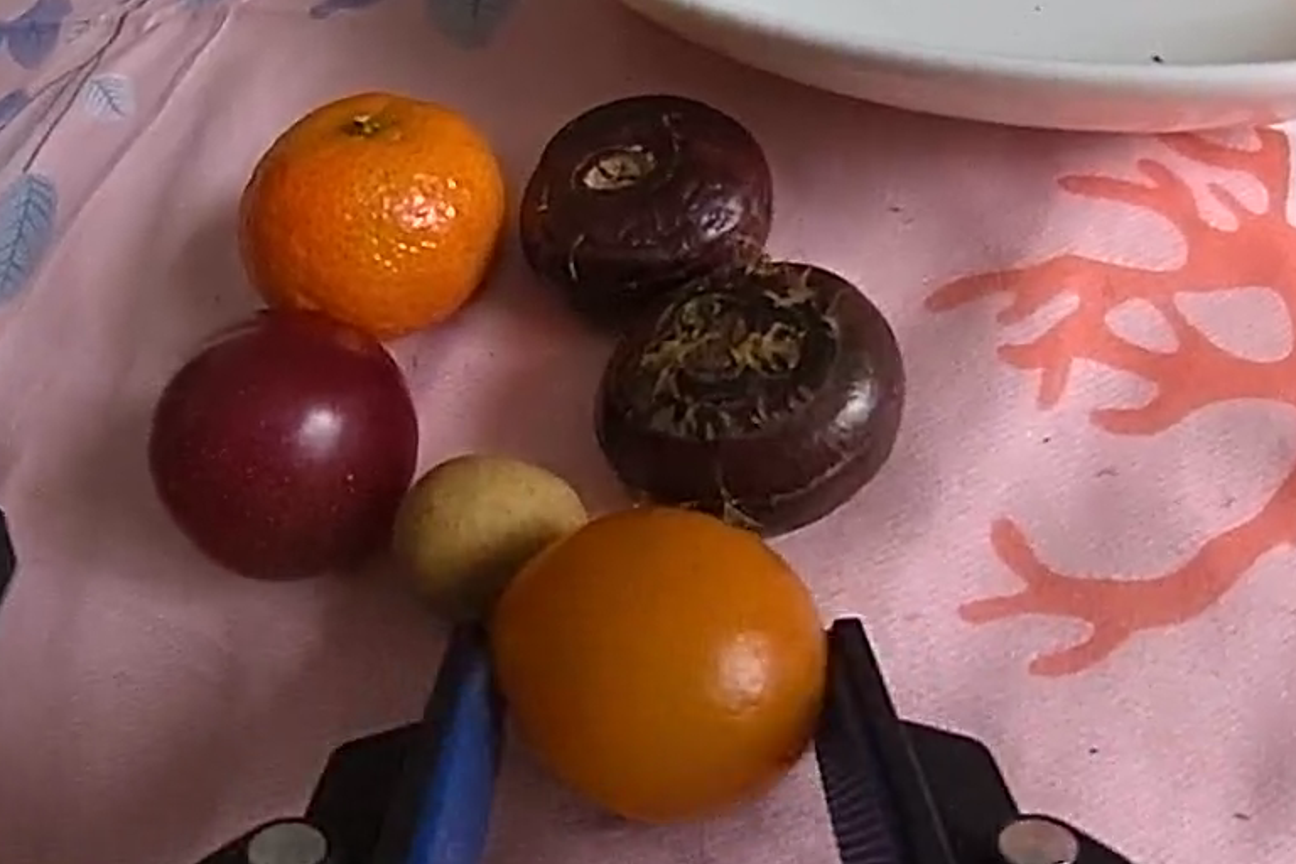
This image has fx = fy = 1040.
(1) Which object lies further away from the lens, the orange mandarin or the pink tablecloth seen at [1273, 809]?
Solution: The orange mandarin.
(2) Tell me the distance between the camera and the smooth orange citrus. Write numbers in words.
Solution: Four inches.
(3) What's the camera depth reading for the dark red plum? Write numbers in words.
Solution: Five inches.
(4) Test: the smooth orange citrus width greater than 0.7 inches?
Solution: Yep.
